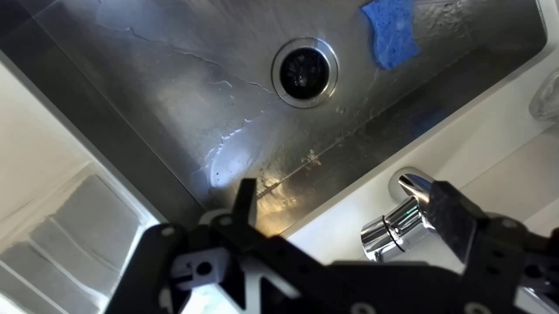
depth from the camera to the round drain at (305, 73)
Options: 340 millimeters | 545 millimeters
545 millimeters
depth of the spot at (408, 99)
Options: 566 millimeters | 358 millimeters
566 millimeters
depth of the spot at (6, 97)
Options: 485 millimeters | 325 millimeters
325 millimeters
